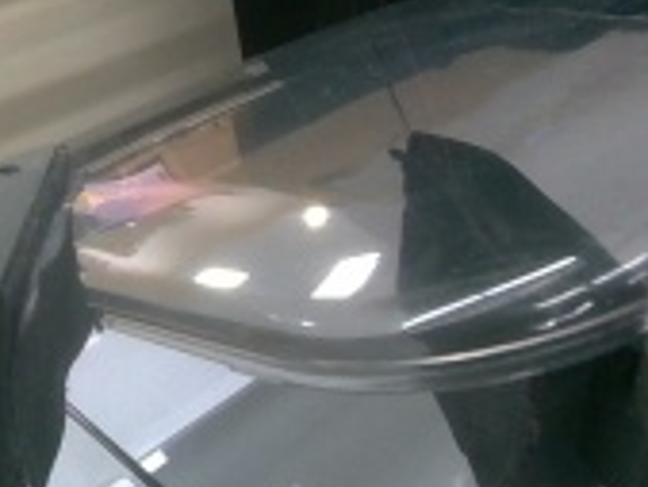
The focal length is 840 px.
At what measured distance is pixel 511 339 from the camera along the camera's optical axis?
0.08 metres

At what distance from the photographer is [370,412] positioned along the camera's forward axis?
27.8cm

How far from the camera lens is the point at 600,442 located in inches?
3.27

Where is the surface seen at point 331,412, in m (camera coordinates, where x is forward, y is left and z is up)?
(0.278, -0.001, -0.053)

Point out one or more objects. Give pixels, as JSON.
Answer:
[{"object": "clear lid", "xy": [534, 182]}]

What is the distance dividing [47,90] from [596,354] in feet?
5.09

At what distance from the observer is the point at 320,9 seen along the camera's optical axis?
4.720 feet

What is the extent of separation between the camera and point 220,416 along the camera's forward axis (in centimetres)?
27.8

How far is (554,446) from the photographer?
8.4cm

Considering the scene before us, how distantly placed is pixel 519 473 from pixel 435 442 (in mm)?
184

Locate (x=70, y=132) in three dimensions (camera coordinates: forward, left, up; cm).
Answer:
(156.6, 49.3, 21.6)

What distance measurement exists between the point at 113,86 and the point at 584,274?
1.62 m

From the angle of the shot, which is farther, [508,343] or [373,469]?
[373,469]

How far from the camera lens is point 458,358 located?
7.7 centimetres

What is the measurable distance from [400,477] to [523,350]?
186mm

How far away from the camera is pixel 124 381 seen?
29.4 cm
